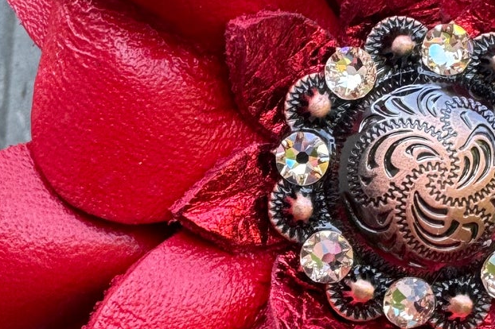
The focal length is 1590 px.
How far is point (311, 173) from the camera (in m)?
0.17
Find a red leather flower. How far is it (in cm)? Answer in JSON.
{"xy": [409, 166], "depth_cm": 16.1}
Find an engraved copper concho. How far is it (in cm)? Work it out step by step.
Position in the image: (426, 176)
Edge pixels: (383, 313), (465, 32)
Apparent size = sqrt((465 - 383)^2 + (313 - 32)^2) = 293 px
Real size ≈ 3.1 cm
Distance from the camera = focal length * real size / apparent size = 1590 * 3.1 / 293 = 16.8 cm
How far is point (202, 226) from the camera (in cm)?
16.2
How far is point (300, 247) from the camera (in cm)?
16.7
